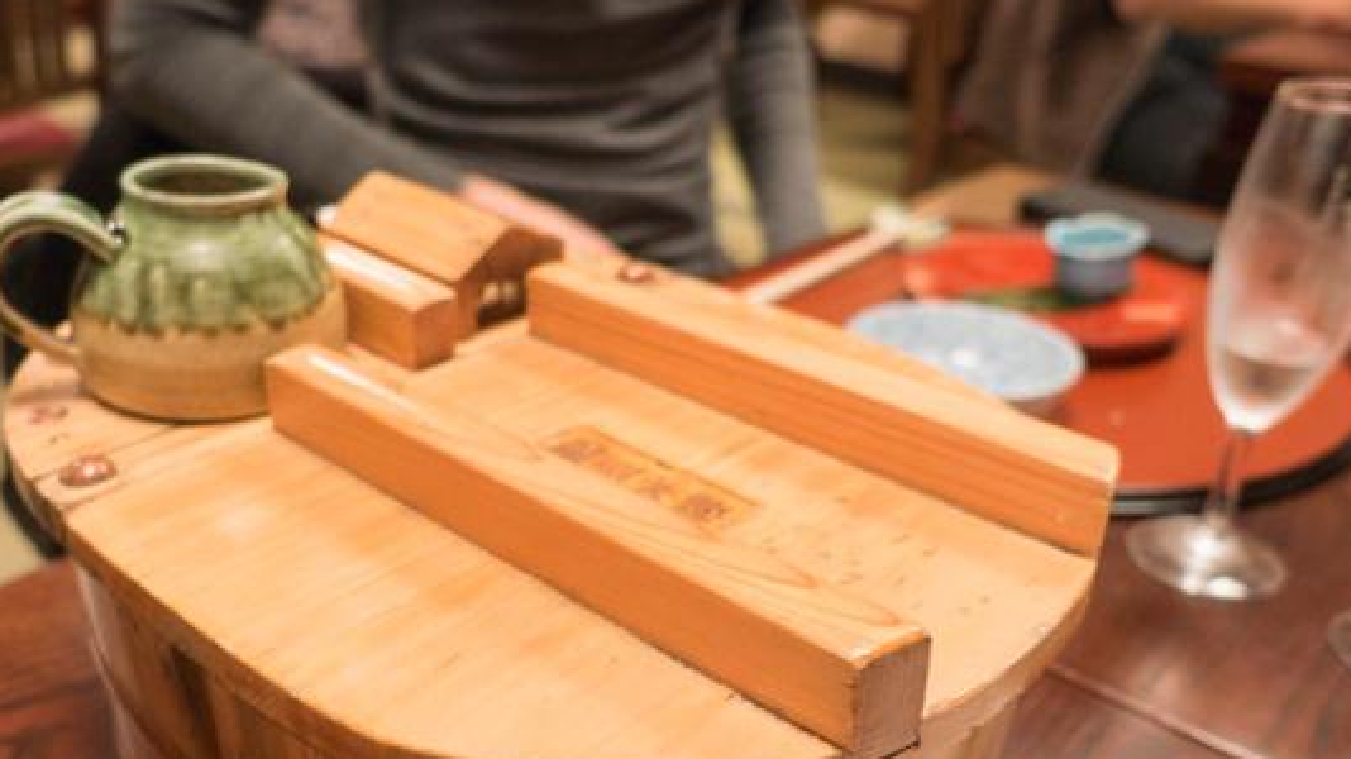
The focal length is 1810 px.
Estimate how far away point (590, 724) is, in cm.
48.7
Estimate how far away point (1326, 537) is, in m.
0.80
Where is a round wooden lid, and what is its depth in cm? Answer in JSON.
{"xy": [537, 646], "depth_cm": 51.5}
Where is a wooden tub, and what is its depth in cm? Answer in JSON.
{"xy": [575, 674], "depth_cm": 50.5}
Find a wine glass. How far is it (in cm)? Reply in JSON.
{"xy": [1289, 297], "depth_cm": 75.4}
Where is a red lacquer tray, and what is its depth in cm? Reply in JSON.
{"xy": [1137, 385], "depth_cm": 89.7}
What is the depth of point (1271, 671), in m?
0.72
